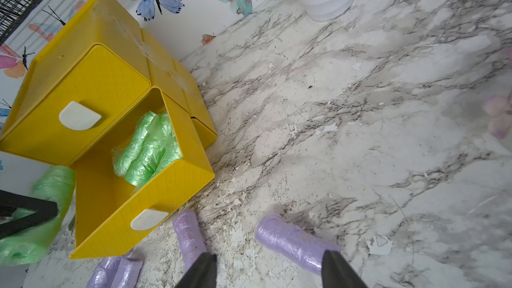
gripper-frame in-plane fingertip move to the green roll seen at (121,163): left by 22 centimeters / down by 7 centimeters
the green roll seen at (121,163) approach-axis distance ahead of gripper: 21 centimeters
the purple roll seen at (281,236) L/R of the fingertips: right
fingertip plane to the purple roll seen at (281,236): 12 centimeters
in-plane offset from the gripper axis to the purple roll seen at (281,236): right by 2 centimeters / down by 11 centimeters
